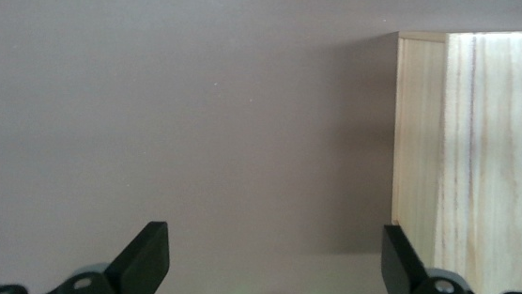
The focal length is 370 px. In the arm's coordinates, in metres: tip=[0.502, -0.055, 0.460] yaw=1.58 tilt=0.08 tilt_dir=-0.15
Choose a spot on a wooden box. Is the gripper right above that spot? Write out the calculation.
Wooden box: pixel (495, 207)
Spot straight below the gripper: (296, 97)
Offset right in the image ≈ 0.242 m
Offset up in the image ≈ -0.106 m
Image right, in the arm's axes = (cos(yaw), sin(yaw)) = (cos(1.58), sin(1.58)) = (-0.009, 1.000)
Image up, in the arm's axes = (-sin(yaw), cos(yaw)) = (-1.000, -0.009)
Move = offset right × image right + offset up × image up = 0.242 × (-0.009, 1.000) + (-0.106) × (-1.000, -0.009) = (0.104, 0.243) m
Goal = tip + move = (0.502, -0.055) + (0.104, 0.243) = (0.606, 0.188) m
Length of the move = √(0.104² + 0.243²) = 0.264 m
Lined up (within 0.02 m)? 0.264 ≥ 0.02, so no
